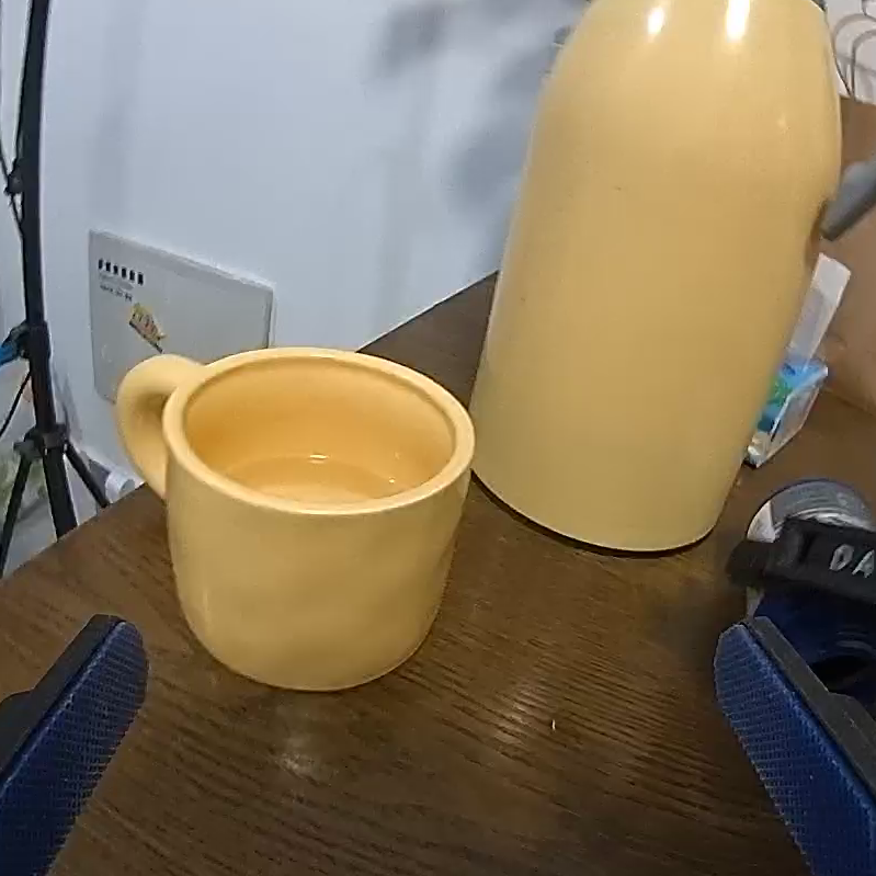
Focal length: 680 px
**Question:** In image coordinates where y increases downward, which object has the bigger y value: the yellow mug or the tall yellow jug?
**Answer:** The yellow mug

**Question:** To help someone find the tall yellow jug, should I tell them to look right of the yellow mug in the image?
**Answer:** Yes

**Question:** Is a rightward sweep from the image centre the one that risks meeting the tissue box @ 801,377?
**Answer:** Yes

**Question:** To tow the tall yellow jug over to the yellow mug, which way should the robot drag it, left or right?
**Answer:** Left

